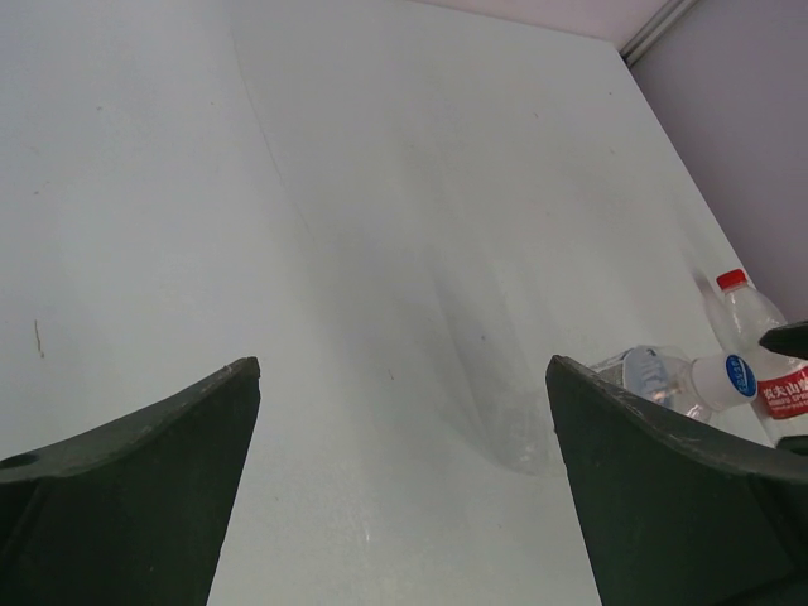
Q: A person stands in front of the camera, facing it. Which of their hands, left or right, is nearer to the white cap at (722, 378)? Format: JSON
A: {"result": "left"}
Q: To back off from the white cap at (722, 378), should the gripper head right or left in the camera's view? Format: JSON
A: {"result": "left"}
